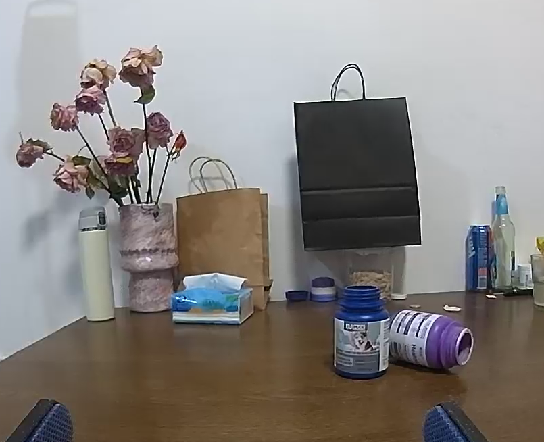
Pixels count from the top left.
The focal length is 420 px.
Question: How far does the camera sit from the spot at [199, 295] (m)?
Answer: 0.74 m

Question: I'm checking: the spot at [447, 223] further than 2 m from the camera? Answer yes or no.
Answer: no

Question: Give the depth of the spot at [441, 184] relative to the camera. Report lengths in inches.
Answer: 39 in

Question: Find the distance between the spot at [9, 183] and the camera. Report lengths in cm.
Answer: 97 cm

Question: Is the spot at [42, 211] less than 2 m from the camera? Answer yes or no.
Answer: yes

